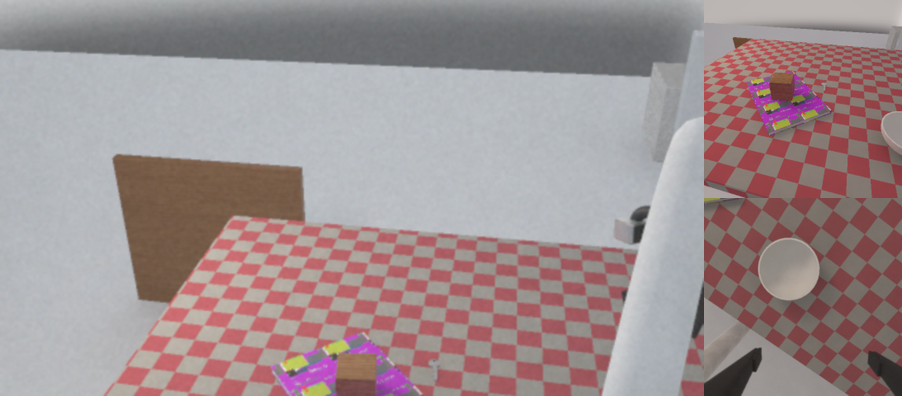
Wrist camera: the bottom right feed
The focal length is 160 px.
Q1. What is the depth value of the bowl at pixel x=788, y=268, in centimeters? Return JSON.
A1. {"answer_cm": 34.7}

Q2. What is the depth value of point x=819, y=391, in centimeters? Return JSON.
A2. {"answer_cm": 144.4}

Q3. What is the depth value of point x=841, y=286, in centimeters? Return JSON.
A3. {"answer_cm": 35.7}

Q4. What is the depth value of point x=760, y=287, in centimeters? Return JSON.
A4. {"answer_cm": 36.0}

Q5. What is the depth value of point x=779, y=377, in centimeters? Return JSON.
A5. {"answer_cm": 142.4}

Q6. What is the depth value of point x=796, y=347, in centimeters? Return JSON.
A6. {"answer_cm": 38.6}

